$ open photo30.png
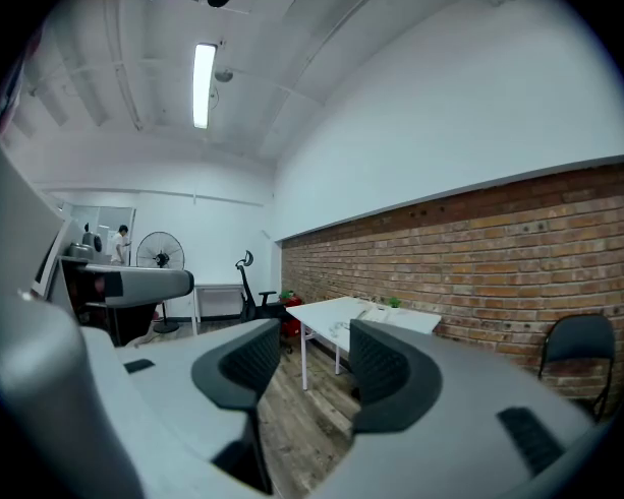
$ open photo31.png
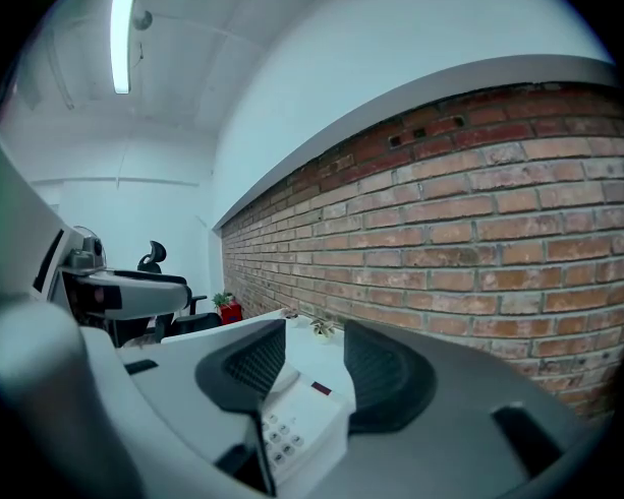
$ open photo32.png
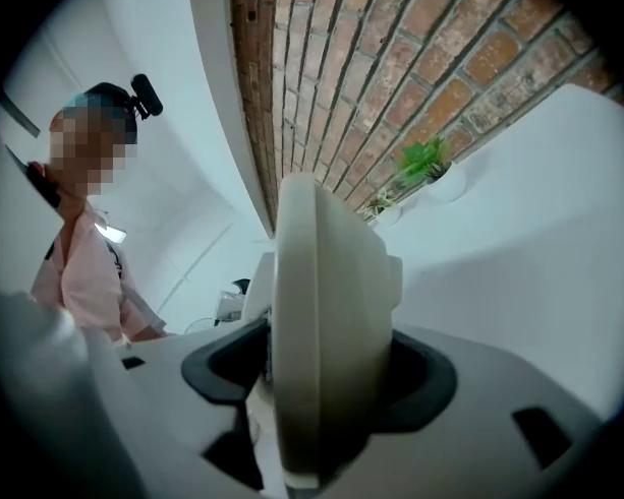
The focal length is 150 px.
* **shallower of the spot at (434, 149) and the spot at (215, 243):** spot at (434, 149)
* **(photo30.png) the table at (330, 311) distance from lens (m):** 0.93
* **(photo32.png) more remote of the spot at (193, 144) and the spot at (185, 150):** spot at (185, 150)
